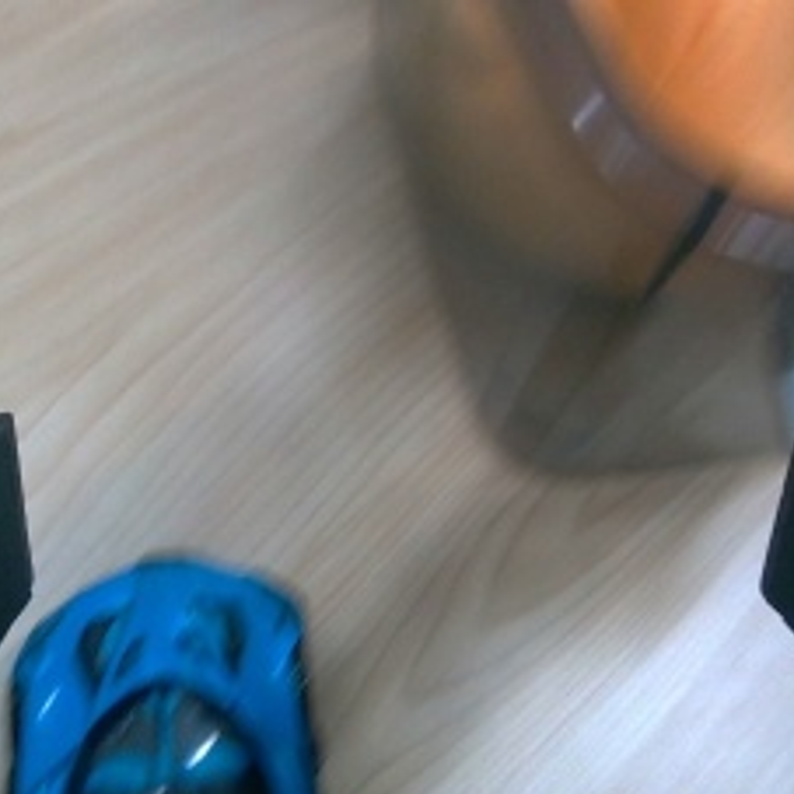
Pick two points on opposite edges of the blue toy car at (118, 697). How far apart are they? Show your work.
Physical size ~ 6.4 cm
Endpoints: (12, 697), (306, 697)
Apparent size = 306 - 12 = 294 px
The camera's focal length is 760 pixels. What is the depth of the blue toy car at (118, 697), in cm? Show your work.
Distance = focal length * physical size / apparent size = 760 * 6.4 / 294 = 16.5 cm
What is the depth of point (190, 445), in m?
0.217
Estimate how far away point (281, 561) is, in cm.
20.4
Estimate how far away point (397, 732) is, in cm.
18.6
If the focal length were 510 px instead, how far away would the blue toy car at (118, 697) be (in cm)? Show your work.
Distance = focal length * physical size / apparent size = 510 * 6.4 / 294 = 11.1 cm
